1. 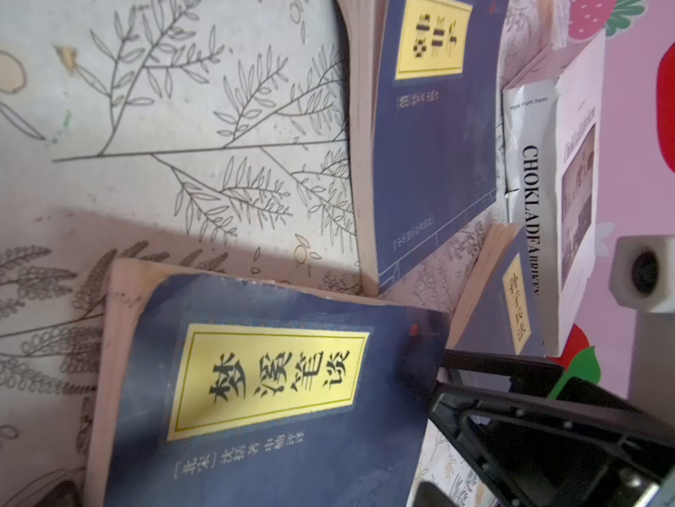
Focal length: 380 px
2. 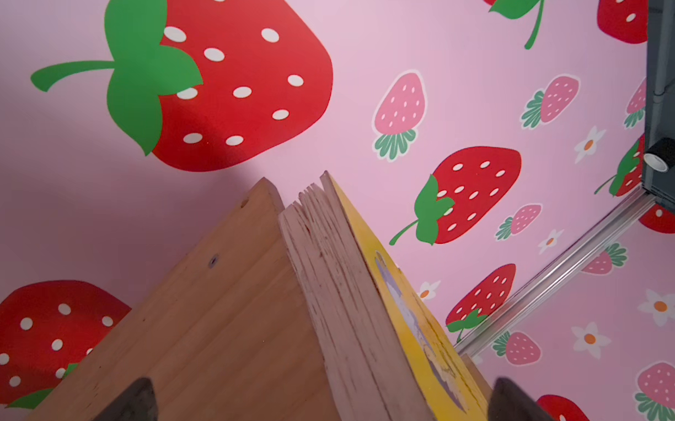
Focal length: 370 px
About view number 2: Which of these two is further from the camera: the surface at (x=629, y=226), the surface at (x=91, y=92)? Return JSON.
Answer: {"answer": "surface at (x=629, y=226)"}
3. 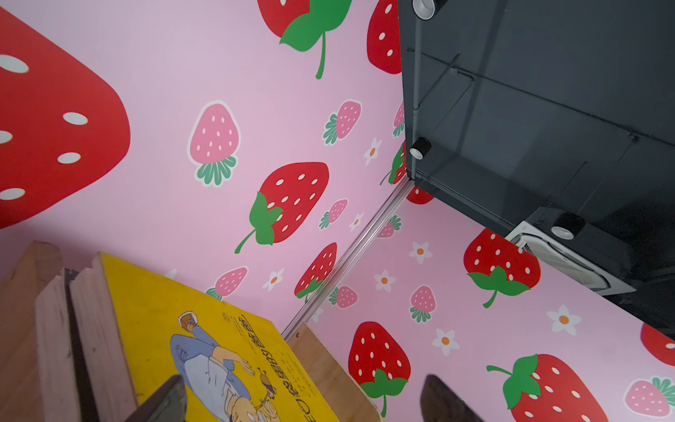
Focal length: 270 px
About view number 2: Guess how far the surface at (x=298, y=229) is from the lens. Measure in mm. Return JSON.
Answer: {"answer_mm": 212}
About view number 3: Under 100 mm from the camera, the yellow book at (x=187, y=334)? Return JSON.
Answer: {"answer": false}
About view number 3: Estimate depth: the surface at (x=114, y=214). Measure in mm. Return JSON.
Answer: {"answer_mm": 261}
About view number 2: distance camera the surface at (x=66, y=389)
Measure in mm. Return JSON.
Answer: {"answer_mm": 292}
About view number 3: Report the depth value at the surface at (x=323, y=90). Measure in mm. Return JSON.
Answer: {"answer_mm": 420}
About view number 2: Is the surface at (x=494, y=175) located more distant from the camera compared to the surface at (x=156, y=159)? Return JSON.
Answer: {"answer": true}
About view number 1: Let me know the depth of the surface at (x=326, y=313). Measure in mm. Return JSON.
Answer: {"answer_mm": 136}
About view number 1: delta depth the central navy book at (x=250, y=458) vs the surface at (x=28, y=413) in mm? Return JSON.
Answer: {"answer_mm": 43}
